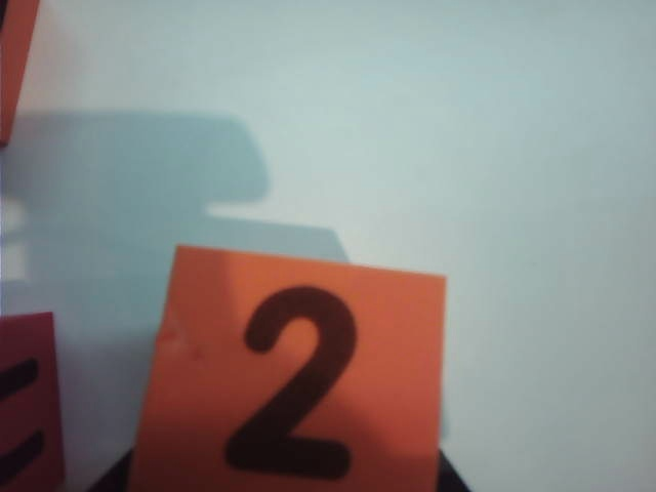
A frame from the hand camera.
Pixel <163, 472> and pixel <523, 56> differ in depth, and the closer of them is pixel <163, 472>.
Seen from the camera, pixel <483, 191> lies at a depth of 17 centimeters.
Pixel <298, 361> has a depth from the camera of 8 centimeters.
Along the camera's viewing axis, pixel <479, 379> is 16 centimeters out.
